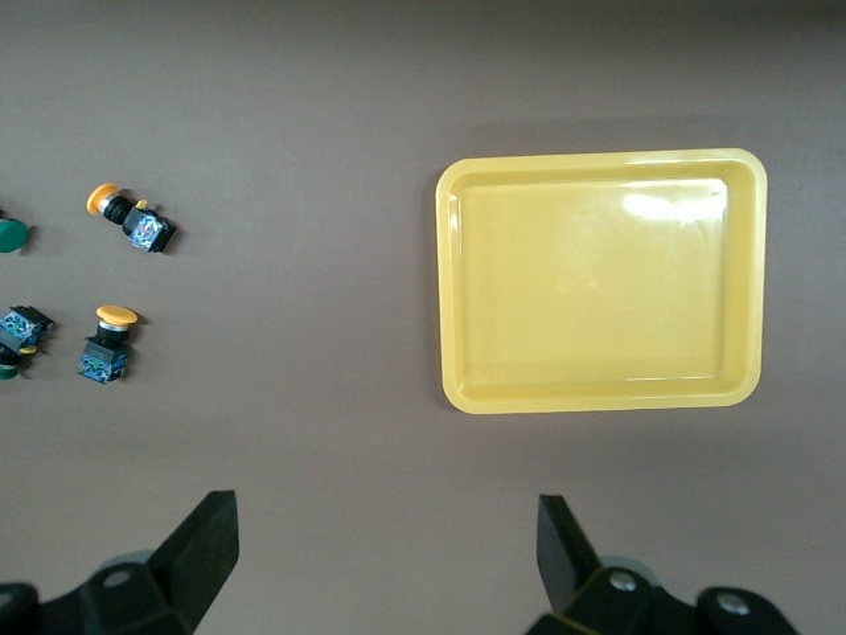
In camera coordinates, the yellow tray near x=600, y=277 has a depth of 55 centimeters.
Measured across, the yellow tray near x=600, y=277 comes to 34 centimeters.
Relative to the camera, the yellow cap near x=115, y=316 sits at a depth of 54 centimeters.
